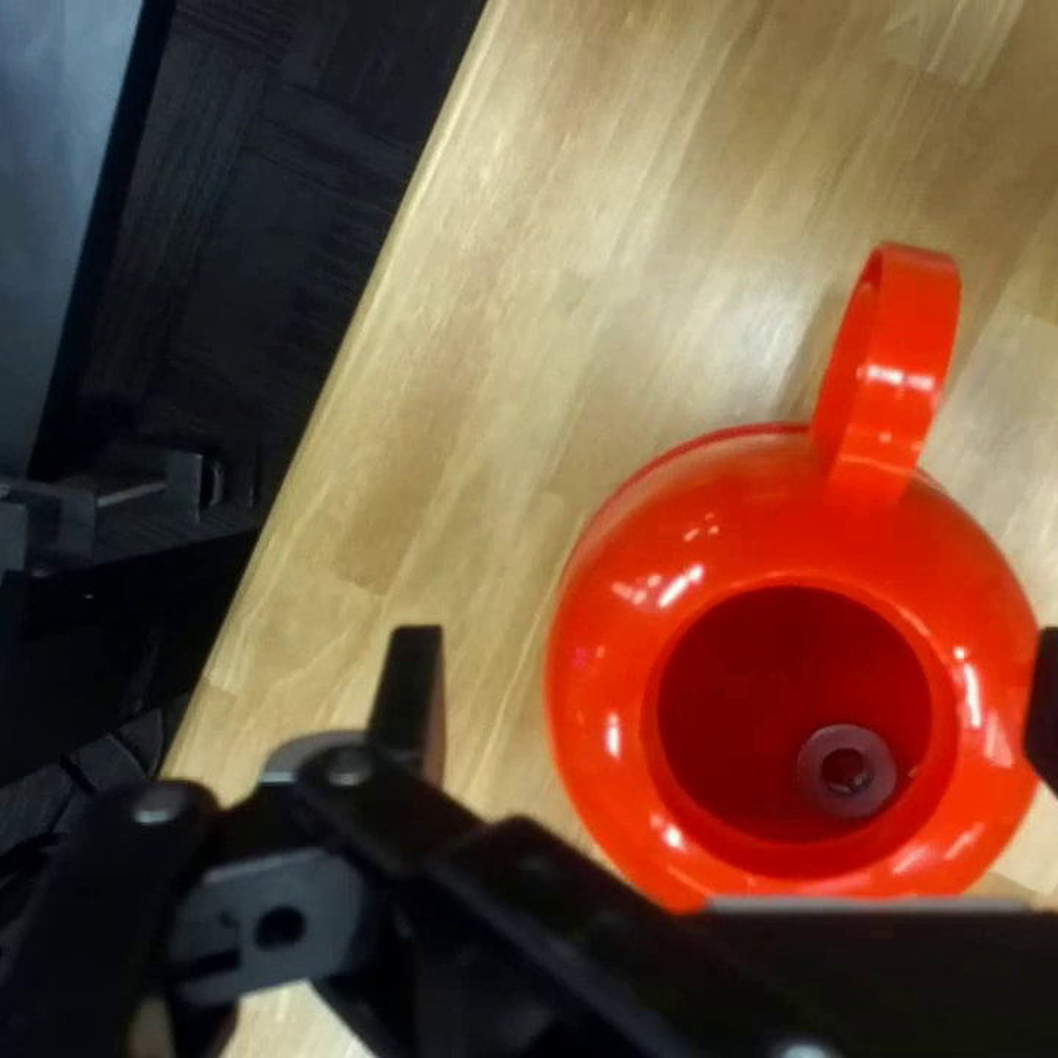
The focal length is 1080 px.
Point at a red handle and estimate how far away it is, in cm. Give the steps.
Position in the image: (889, 362)
Opposite edges: (847, 500), (923, 250)
Apparent span = sqrt((923 - 847)**2 + (500 - 250)**2) = 261 px
Actual span ~ 4.6 cm
Depth = focal length * actual span / apparent span = 1080 * 4.6 / 261 = 19.0 cm
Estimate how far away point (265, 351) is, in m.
1.020
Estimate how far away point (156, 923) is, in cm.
9.1
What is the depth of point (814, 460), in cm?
20.4
